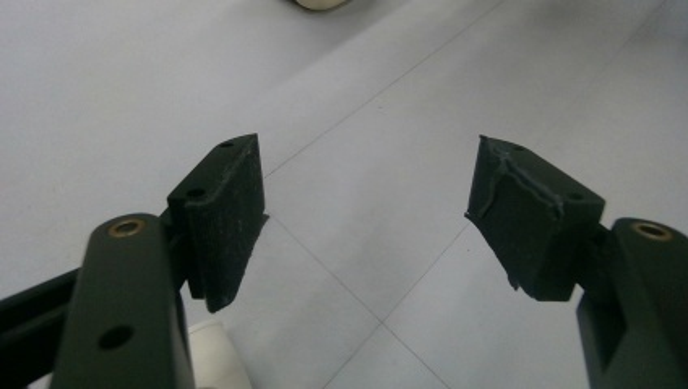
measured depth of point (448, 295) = 154 mm
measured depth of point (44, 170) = 182 mm
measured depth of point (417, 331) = 146 mm
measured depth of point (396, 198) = 180 mm
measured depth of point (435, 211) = 176 mm
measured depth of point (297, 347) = 141 mm
